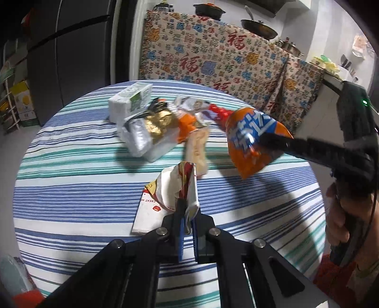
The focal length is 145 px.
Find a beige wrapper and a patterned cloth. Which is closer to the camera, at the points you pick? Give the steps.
Beige wrapper: at (198, 149), depth ≈ 19.3 cm
Patterned cloth: at (213, 54), depth ≈ 67.6 cm
Depths: 19.3 < 67.6
Closer: beige wrapper
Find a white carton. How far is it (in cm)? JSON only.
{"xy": [130, 100], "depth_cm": 21.5}
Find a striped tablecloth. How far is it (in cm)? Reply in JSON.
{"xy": [71, 197], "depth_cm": 13.1}
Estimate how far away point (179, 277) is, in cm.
10.5
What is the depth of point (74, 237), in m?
0.103
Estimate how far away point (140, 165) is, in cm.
18.6
